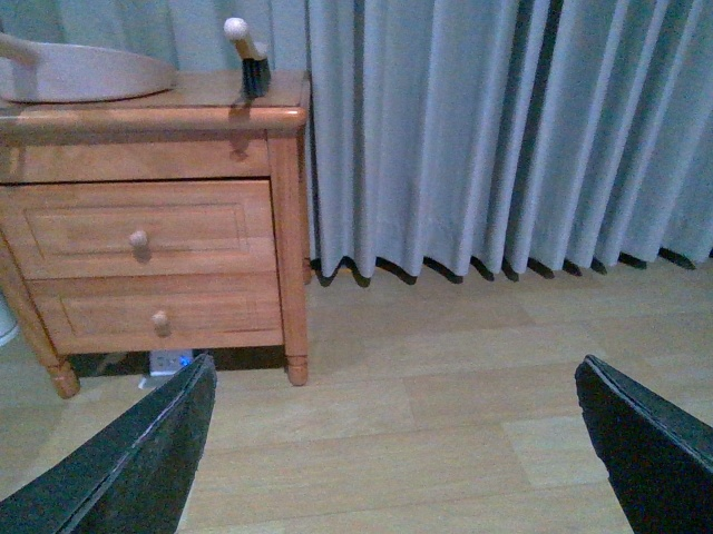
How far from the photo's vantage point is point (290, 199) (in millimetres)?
634

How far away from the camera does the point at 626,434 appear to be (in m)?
0.08

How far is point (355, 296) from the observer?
1129 mm

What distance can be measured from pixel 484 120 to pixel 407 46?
207mm

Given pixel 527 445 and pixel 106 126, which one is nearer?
pixel 106 126

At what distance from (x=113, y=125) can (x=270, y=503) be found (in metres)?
0.56

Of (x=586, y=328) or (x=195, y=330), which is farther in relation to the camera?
(x=586, y=328)

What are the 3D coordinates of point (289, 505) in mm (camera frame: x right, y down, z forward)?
(-98, 341, 644)

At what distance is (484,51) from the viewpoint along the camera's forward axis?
0.83 metres

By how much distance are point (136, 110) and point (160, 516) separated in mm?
583

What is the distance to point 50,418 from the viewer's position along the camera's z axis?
0.77 metres

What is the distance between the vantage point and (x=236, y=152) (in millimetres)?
590

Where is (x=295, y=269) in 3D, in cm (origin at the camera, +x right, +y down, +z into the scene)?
(-9.4, -0.4, 69.3)

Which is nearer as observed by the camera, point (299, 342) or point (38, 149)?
point (38, 149)

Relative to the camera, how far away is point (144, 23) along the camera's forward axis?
75.3 centimetres

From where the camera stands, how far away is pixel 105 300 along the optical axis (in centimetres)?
69.5

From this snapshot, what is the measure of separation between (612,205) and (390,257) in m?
0.51
